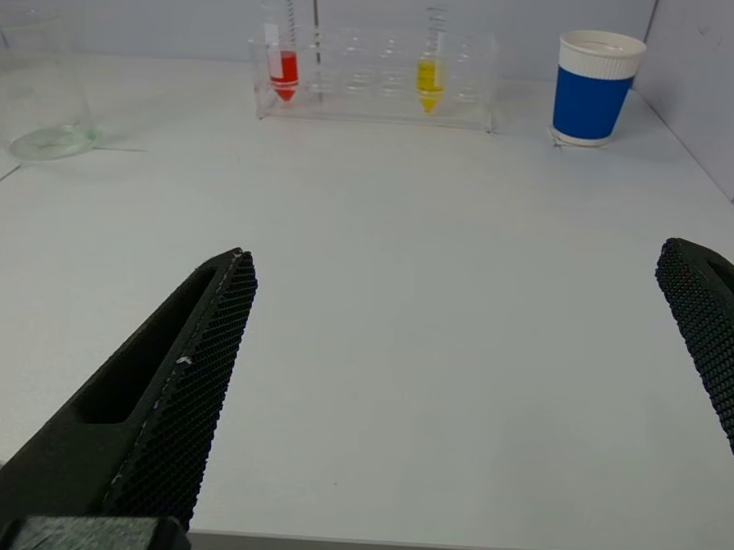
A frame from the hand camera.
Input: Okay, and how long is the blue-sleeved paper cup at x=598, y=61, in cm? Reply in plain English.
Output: Based on the photo, the length of the blue-sleeved paper cup at x=598, y=61 is estimated at 10.9 cm.
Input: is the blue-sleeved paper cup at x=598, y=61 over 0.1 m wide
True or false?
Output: False.
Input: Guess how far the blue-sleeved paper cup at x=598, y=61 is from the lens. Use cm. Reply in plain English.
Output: The distance between the lens and the blue-sleeved paper cup at x=598, y=61 is 45.9 cm.
